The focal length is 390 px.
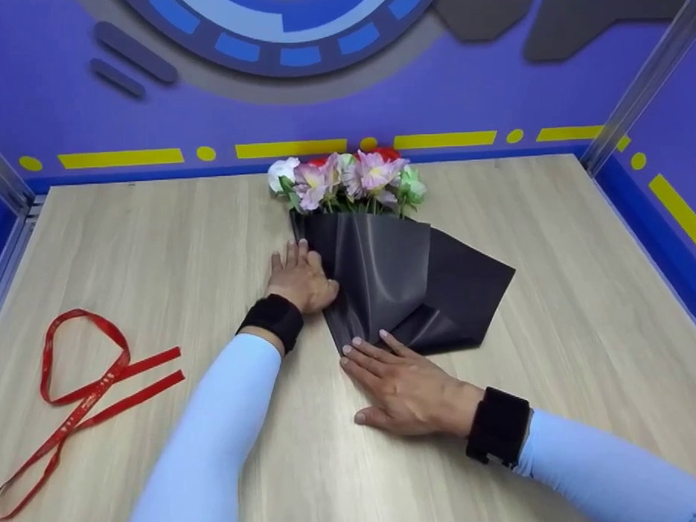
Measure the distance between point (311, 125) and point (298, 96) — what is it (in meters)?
0.07

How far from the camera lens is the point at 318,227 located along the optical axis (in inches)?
27.67

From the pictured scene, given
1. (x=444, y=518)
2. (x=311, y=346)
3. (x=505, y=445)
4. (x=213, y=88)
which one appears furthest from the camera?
(x=213, y=88)

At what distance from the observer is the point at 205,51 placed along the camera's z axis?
1.990ft

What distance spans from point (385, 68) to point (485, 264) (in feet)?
1.27

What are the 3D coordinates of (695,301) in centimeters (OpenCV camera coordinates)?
(62.1, 7.3, 71.0)

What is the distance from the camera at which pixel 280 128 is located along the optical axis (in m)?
0.76

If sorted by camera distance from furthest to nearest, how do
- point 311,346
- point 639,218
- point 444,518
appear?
point 639,218 → point 311,346 → point 444,518

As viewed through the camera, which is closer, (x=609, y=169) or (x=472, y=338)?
(x=472, y=338)

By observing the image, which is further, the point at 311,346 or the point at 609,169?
the point at 609,169

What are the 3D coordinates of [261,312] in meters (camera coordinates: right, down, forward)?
(-0.110, 0.065, 0.501)

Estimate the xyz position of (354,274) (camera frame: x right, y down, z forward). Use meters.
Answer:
(0.011, 0.022, 0.653)

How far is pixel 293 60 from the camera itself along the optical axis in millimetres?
635

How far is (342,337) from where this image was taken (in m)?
0.61

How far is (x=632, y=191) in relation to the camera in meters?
0.82

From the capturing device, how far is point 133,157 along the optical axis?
29.38 inches

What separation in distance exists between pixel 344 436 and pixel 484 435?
7.32 inches

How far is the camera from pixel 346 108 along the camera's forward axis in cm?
73.6

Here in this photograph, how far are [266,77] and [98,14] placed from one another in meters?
0.25

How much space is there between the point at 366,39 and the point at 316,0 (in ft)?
0.32

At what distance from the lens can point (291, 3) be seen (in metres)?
0.57

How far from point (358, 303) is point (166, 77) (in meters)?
0.48
